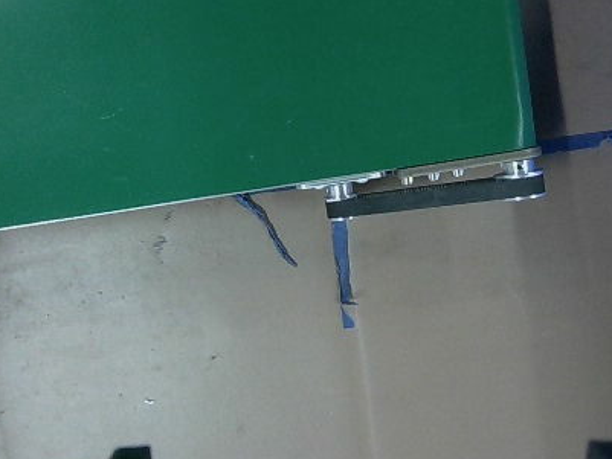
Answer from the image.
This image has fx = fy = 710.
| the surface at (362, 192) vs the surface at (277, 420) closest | the surface at (362, 192) |
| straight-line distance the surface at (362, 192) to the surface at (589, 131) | 16.1 centimetres |
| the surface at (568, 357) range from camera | 47.4 centimetres |
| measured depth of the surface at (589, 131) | 45.3 centimetres |
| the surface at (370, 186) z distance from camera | 40.8 centimetres |
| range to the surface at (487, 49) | 37.8 centimetres |
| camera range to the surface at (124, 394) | 48.0 centimetres |
